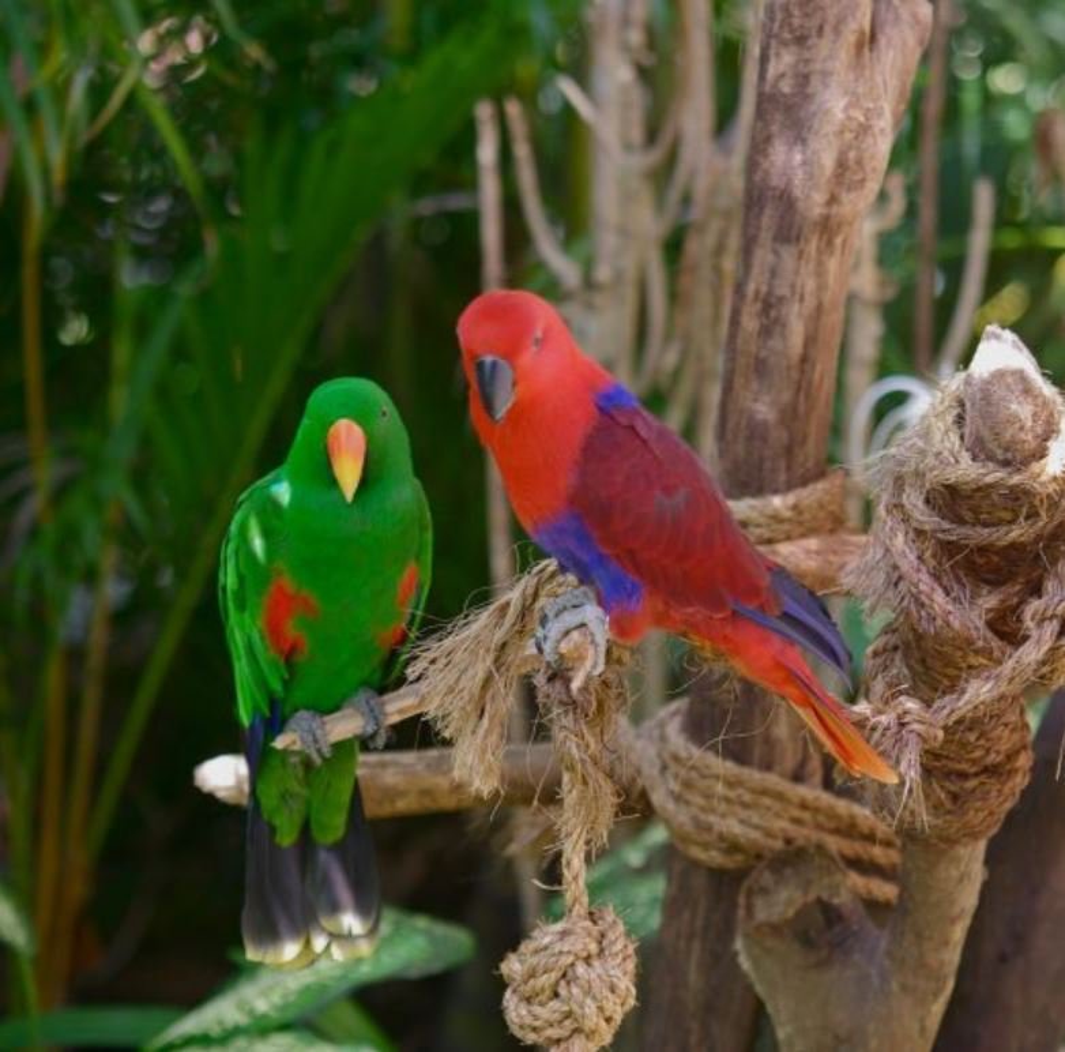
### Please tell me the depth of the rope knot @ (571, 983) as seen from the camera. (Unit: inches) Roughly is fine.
58 inches

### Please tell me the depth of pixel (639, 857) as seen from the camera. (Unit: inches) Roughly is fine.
86 inches

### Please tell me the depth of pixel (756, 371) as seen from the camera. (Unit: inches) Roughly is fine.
69 inches

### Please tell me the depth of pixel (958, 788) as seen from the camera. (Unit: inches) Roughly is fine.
61 inches

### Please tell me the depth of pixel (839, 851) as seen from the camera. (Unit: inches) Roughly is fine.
70 inches

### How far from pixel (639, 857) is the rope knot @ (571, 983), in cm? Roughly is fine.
70 centimetres

